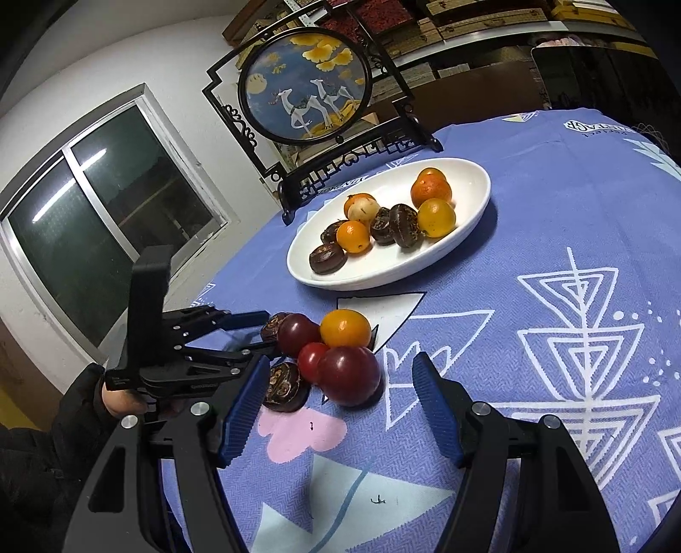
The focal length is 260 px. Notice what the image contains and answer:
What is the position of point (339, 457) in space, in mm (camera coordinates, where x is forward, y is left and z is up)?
(135, 2, -102)

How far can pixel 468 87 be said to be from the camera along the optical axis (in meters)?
0.792

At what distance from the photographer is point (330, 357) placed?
15.3cm

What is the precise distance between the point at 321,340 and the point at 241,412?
0.133 m

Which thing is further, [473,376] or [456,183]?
[456,183]

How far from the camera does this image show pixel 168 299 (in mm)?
1136

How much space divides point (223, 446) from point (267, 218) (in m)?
1.626

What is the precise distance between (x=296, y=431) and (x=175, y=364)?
0.105 m

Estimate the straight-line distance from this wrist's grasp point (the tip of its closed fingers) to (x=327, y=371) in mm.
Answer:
27

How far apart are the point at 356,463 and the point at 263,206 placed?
160.1 centimetres

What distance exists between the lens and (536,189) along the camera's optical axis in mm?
217

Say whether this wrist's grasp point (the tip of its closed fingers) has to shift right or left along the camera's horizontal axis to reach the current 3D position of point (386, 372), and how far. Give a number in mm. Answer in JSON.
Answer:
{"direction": "right", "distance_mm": 29}

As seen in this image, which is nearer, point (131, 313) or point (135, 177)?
point (131, 313)

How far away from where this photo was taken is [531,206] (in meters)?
0.205

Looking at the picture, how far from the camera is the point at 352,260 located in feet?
0.953

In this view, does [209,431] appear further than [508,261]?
No

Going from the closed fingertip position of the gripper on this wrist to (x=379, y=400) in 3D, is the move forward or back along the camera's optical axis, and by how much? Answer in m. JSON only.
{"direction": "forward", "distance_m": 0.027}

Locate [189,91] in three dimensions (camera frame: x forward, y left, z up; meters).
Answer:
(1.041, 0.931, 1.207)

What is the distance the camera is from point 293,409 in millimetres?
179

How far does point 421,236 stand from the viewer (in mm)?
254

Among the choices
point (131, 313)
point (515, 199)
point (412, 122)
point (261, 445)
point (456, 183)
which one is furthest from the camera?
point (412, 122)

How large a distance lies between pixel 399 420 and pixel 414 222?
17.2 centimetres

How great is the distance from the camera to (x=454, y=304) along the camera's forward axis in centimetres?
18.3

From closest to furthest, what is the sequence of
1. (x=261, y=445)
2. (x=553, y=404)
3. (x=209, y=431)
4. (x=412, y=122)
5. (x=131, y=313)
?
(x=209, y=431), (x=553, y=404), (x=131, y=313), (x=261, y=445), (x=412, y=122)

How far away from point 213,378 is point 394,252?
7.90 inches

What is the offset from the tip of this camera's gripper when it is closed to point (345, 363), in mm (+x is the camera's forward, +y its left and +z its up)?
(17, -1, -5)

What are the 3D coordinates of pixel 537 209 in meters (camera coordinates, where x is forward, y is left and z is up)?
(0.198, -0.193, 0.080)
